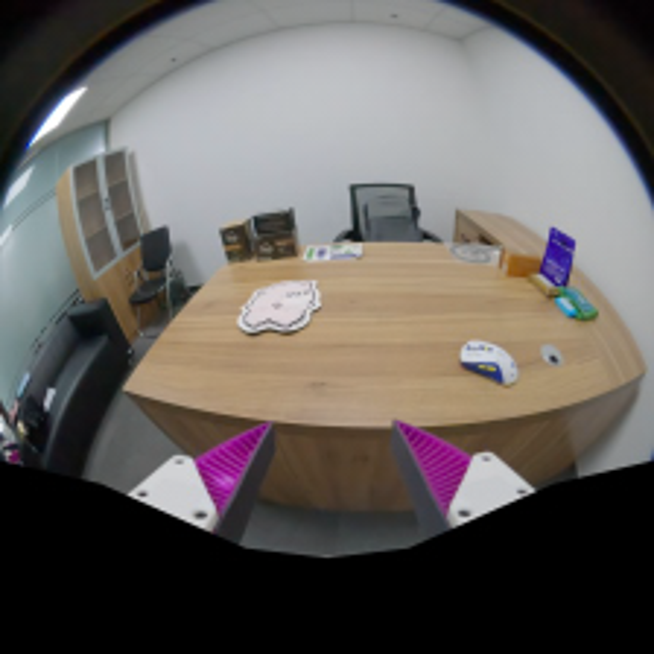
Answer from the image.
| range point [188, 421] to the wooden table at [351, 366] | 0.340 metres |
| estimated 3D distance, the white mouse at [486, 360] to the office chair at [386, 214] | 1.216 metres |
| estimated depth of the office chair at [386, 214] | 1.356 metres |
| Distance (point [138, 436], point [173, 372]) | 1.110 metres |
| camera-to-wooden table at [351, 366] distance | 0.437 metres |
| d(point [191, 284], point [191, 205]) | 0.847 metres |
| viewer distance to the white mouse at [486, 360] | 0.368 metres |
| point [410, 127] vs point [191, 284] nearer | Point [410, 127] |
